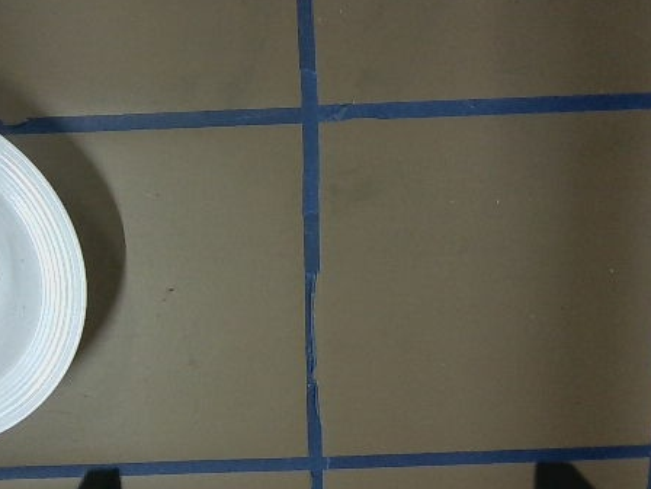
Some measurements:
**Question:** Could you tell me how far apart the surface at [337, 475] and the surface at [275, 323] really are?
**Answer:** They're about 120 millimeters apart.

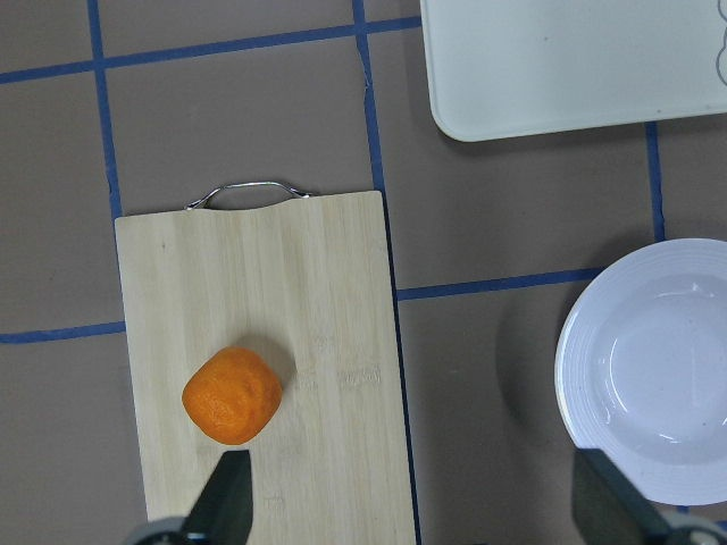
**Question:** Could you tell me how far apart the surface at [67, 394] and the orange @ [232, 393] really are?
**Answer:** They're about 190 millimeters apart.

